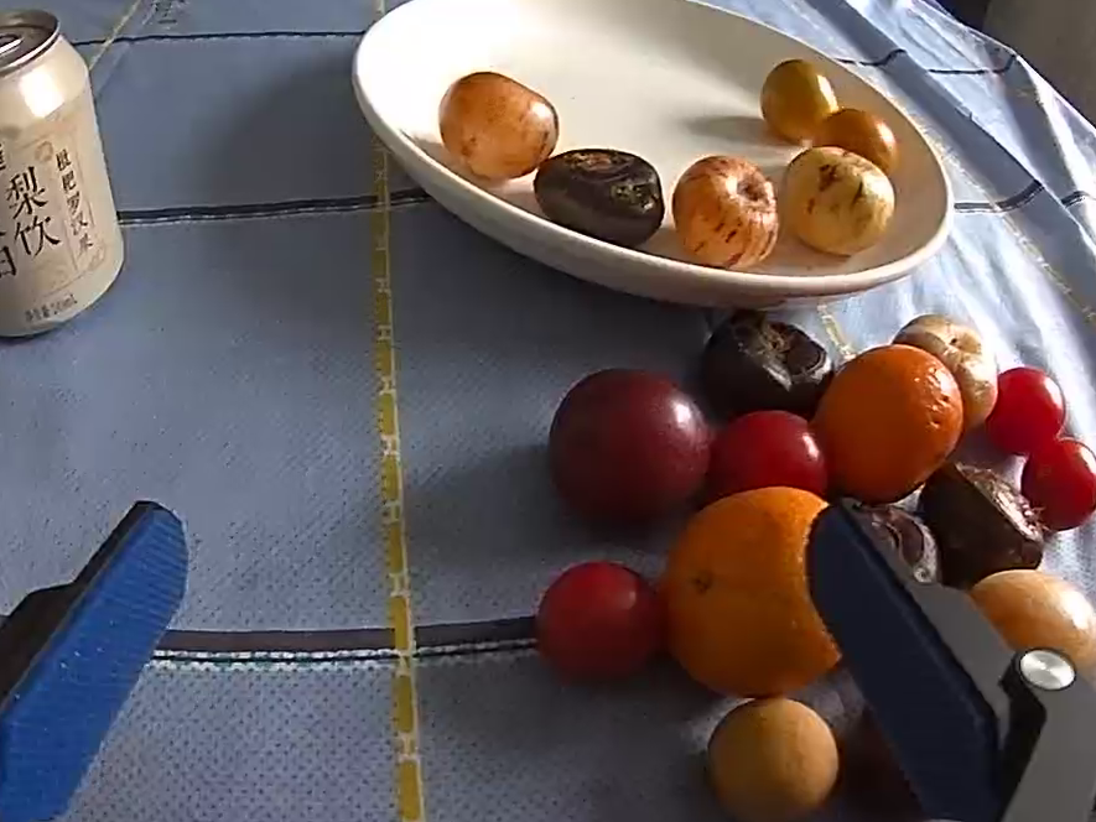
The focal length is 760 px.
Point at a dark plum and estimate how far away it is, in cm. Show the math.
Position in the image: (630, 443)
Edges: (549, 439), (710, 459)
Size in the image = sqrt((710 - 549)^2 + (459 - 439)^2) = 162 px
Actual size: about 4.0 cm
Depth = focal length * actual size / size in the image = 760 * 4.0 / 162 = 18.8 cm
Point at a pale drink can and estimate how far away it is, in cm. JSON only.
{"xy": [11, 190], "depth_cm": 17.7}
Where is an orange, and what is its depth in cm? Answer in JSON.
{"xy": [742, 598], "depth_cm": 13.8}
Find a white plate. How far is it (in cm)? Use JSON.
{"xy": [630, 276], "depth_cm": 21.7}
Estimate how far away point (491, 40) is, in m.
0.363
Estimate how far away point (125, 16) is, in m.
0.402
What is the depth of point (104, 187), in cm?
21.6
